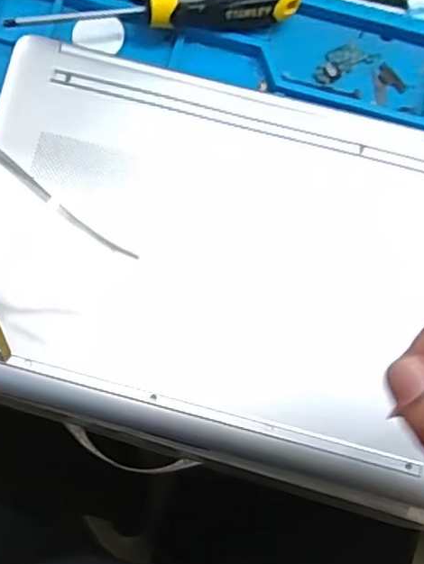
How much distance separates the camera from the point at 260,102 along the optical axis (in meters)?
0.455

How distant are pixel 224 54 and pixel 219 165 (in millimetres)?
91

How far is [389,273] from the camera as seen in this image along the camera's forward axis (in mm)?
385

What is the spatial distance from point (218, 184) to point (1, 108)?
15.8cm

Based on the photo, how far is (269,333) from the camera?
377 millimetres

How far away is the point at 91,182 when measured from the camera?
40.6 centimetres

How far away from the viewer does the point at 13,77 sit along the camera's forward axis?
0.412m

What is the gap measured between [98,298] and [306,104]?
0.205 m

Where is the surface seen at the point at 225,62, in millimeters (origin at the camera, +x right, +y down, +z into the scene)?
(1, -150, 474)

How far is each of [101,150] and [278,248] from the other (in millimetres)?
139

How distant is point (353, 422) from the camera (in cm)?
34.9

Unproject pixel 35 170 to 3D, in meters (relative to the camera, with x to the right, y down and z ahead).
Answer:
(-0.121, -0.072, 0.392)

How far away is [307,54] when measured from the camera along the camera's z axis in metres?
0.484

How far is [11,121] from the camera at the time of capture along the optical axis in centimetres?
39.9

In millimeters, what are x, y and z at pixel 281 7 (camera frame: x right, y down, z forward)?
(39, -179, 470)

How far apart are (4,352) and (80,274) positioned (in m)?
0.077

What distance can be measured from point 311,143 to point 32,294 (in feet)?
0.709

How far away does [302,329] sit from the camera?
375 mm
